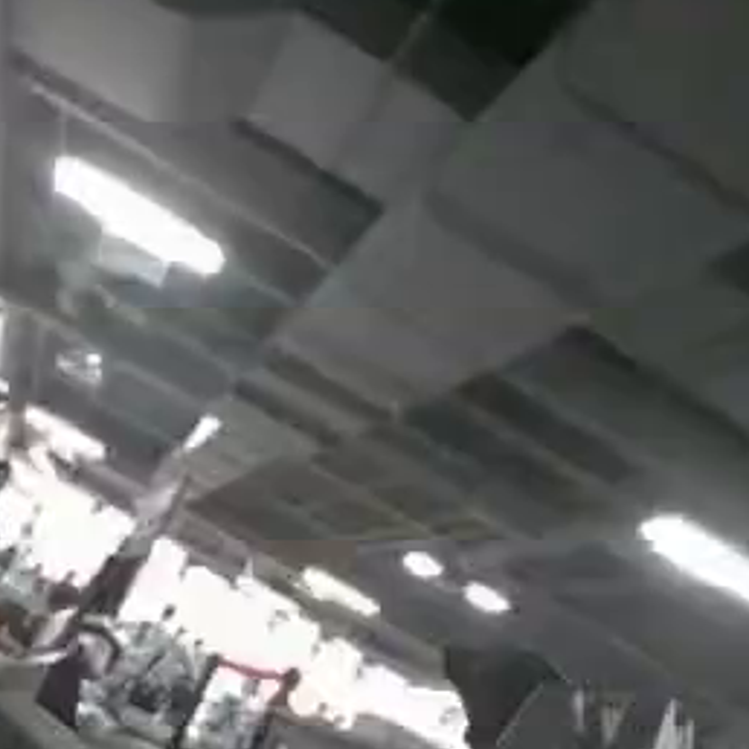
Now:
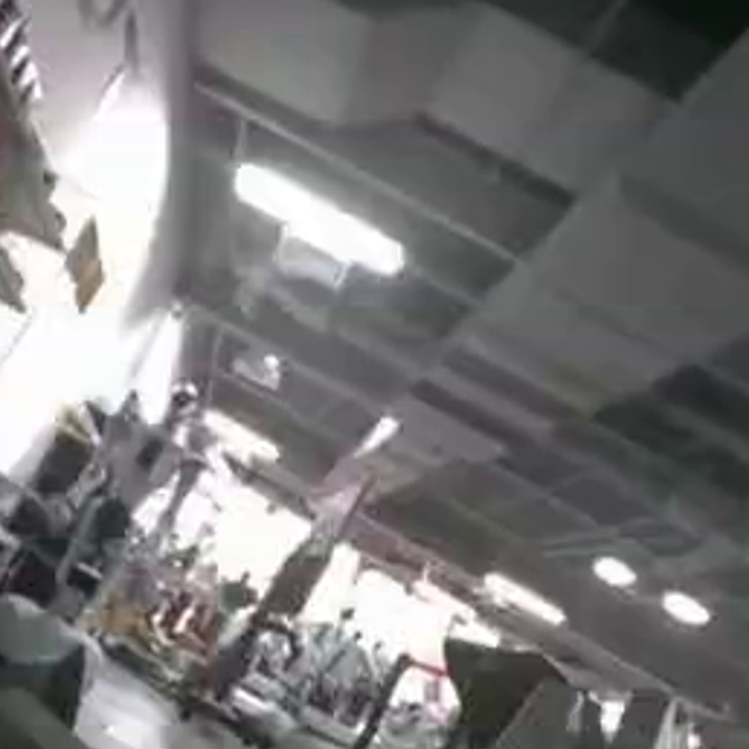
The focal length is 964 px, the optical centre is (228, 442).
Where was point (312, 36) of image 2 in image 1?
[129, 32]
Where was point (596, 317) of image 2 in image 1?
[403, 323]
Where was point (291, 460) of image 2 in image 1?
[116, 457]
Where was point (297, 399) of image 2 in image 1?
[120, 396]
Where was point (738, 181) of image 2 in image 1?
[528, 199]
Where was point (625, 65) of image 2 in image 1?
[429, 82]
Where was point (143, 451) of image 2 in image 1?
out of view
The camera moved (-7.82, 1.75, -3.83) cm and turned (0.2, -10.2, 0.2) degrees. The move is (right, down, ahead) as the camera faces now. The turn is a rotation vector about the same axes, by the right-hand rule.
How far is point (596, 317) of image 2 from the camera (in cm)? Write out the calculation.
In image 1: (403, 323)
Lens distortion: small
Without the rotation = (403, 323) rotated by (-0.2, 10.2, -0.2) degrees = (588, 320)
Parallax in x = 588 - 596 = -8 px, too small to triangulate
Estimated depth ≈ 643.8 cm
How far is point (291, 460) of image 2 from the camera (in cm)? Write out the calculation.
In image 1: (116, 457)
Lens distortion: small
Without the rotation = (116, 457) rotated by (-0.2, 10.2, -0.2) degrees = (288, 460)
Parallax in x = 288 - 291 = -3 px, too small to triangulate
Estimated depth ≈ 1026.5 cm
